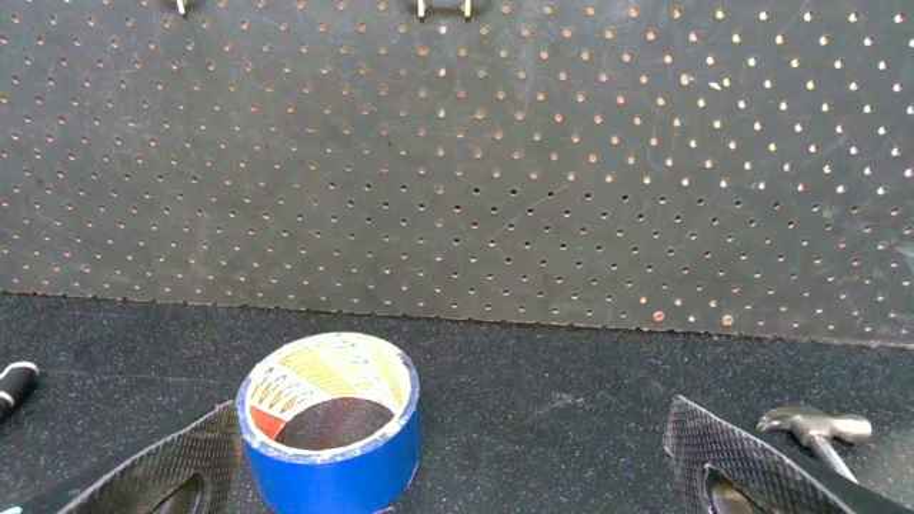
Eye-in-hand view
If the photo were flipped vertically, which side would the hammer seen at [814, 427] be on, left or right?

right

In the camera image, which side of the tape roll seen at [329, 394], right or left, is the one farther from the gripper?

left

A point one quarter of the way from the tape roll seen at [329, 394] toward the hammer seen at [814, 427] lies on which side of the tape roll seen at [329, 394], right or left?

right

